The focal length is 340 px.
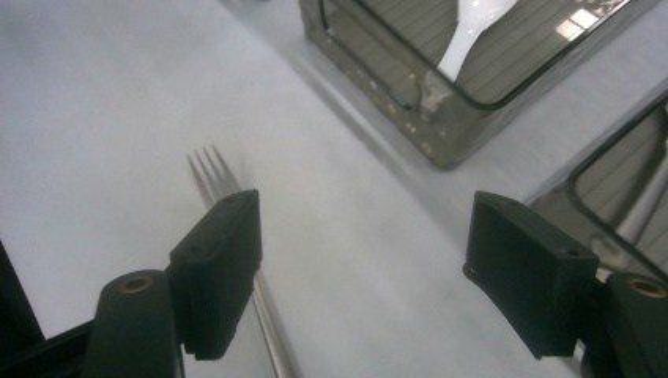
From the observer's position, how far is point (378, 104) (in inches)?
8.82

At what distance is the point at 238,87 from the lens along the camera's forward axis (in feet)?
0.81

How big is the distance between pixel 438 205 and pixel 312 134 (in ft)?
0.31

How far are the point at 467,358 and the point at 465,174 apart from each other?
10.6cm

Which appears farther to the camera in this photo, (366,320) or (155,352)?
(366,320)

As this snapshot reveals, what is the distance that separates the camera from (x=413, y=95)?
0.18 meters

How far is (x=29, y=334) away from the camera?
0.20 metres

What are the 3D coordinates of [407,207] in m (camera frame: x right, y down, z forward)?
(0.045, 0.011, 0.210)

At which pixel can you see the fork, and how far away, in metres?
(216, 177), 0.224 metres

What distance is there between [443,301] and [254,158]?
0.15 metres

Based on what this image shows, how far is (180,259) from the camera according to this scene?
0.07 metres

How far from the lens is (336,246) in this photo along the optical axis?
20.5 cm

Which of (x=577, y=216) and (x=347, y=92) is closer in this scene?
(x=577, y=216)

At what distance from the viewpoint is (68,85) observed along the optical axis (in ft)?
0.84

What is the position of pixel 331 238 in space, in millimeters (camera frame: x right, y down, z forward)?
(-1, 30, 207)

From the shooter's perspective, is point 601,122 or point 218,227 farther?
point 601,122

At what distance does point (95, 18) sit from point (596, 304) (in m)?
0.36

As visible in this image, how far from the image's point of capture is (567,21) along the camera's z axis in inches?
9.55
